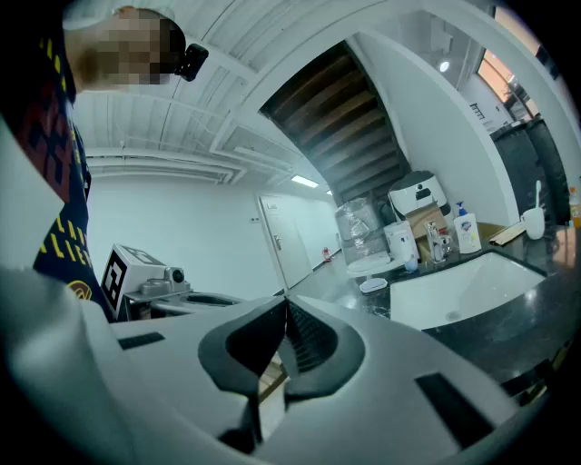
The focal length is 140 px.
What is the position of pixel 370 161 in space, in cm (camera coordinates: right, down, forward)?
(125.9, -106.9, 181.6)

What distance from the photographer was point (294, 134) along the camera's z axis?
1.722 metres

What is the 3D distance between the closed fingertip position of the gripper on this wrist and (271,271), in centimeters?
251.7

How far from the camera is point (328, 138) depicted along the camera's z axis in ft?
5.612

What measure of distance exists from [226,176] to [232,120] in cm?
105.4

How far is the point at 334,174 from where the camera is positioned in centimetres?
217.9

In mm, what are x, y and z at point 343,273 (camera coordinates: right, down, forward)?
(1215, 992, 2895)

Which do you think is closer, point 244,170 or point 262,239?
point 244,170

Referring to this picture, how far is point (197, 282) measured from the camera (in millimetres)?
1538

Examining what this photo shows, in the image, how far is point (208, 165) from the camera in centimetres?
180.3

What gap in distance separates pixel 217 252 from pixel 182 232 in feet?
1.893

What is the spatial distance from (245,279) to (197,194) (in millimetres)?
1548

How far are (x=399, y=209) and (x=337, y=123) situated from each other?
1.335 meters

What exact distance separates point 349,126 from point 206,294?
2.204 meters

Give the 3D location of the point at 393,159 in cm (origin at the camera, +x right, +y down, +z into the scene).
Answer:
(166.9, -113.6, 174.8)

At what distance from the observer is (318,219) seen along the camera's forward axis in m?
4.464

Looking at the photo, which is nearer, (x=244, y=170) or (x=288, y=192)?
(x=244, y=170)

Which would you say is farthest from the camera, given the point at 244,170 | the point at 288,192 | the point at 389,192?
the point at 288,192

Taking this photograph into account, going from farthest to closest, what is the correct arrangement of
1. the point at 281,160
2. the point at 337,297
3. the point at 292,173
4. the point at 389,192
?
the point at 292,173, the point at 281,160, the point at 389,192, the point at 337,297

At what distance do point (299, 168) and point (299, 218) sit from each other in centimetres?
132.4

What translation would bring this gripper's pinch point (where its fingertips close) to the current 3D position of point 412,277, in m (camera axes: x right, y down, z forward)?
(0.474, 0.128, 0.295)

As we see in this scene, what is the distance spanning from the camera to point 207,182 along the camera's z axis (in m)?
2.072

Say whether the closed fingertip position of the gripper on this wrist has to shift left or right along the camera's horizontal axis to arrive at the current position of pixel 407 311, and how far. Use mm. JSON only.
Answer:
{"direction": "right", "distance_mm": 325}

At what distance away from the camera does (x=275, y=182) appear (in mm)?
3203

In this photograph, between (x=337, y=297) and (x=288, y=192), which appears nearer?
(x=337, y=297)

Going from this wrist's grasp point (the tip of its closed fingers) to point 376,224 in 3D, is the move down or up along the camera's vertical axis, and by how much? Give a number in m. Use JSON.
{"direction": "up", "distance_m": 0.112}

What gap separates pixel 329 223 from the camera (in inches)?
196.64
